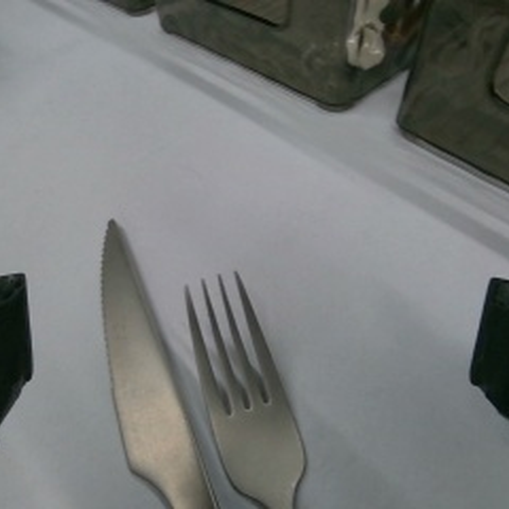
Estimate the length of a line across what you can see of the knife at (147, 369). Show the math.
Actual size ≈ 1.8 cm
Opposite edges: (114, 381), (168, 363)
Apparent size = √((168 − 114)² + (381 − 363)²) = 57 px
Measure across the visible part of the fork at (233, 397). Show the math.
Actual size ≈ 2.3 cm
Opposite edges: (208, 406), (281, 383)
Apparent size = √((281 − 208)² + (406 − 383)²) = 77 px
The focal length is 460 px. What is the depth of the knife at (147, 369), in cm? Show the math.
Depth = focal length × actual size / apparent size = 460 × 1.8 / 57 = 14.5 cm
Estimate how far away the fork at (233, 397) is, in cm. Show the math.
Depth = focal length × actual size / apparent size = 460 × 2.3 / 77 = 13.7 cm
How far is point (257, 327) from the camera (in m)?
0.152
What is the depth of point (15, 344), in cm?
8.1
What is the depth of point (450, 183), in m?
0.186
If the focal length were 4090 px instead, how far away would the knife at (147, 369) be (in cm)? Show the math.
Depth = focal length × actual size / apparent size = 4090 × 1.8 / 57 = 129.2 cm
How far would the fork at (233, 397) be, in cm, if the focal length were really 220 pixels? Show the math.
Depth = focal length × actual size / apparent size = 220 × 2.3 / 77 = 6.6 cm
